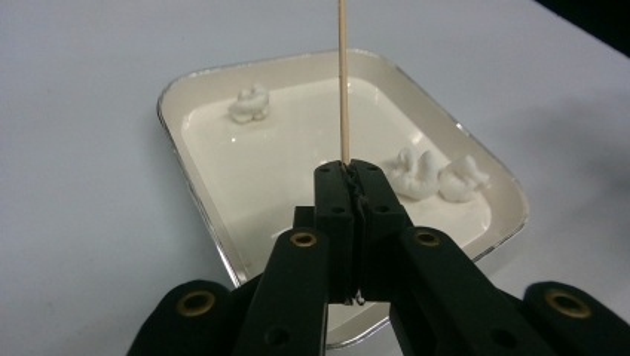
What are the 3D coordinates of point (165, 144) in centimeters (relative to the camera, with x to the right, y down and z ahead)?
(-7.6, -1.7, 16.5)

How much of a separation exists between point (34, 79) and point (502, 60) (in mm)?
353

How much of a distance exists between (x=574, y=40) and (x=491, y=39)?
125 millimetres

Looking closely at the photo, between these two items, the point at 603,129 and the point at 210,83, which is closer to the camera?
the point at 210,83

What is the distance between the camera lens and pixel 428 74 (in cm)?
25.5

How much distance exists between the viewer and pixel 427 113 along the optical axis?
200 mm

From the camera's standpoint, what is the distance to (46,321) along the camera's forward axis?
109 millimetres

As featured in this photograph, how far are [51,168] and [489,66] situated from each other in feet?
1.057

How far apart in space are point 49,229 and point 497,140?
25.2 cm

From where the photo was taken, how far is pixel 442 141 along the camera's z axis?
0.194m

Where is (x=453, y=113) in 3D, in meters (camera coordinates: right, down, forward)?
(0.099, -0.046, 0.229)

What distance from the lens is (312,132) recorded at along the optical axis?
0.186 m

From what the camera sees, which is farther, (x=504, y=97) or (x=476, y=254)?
(x=504, y=97)

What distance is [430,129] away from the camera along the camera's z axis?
0.199 m

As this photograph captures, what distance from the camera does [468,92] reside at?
0.250m

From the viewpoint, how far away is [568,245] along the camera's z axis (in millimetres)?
173

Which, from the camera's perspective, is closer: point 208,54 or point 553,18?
point 208,54
